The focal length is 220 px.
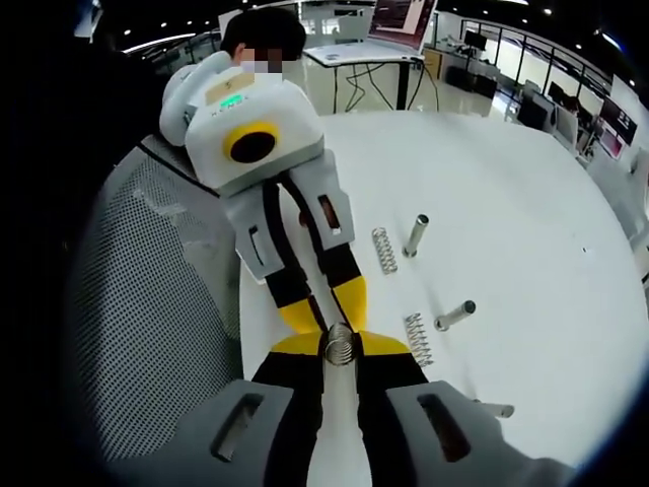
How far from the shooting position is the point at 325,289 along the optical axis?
0.690ft

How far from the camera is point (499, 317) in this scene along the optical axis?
169mm

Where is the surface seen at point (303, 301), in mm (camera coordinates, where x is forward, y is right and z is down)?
(128, -18, 38)

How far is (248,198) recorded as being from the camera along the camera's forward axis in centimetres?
12.9

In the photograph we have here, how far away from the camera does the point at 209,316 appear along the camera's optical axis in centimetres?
19.2

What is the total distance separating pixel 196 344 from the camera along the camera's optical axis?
0.528 ft

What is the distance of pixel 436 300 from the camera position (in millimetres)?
192

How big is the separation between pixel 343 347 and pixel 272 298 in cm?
12.0

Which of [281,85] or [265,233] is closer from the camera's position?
[281,85]

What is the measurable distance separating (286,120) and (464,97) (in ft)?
13.836

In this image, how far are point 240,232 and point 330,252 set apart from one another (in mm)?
59

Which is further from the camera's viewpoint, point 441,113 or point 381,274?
point 441,113

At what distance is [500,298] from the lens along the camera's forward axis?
0.181m

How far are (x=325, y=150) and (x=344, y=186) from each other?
0.170 m

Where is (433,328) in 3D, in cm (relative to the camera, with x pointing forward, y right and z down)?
(17.6, 9.6, 8.4)

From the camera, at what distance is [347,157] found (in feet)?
1.105

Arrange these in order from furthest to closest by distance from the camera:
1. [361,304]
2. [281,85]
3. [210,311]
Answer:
[210,311] → [361,304] → [281,85]
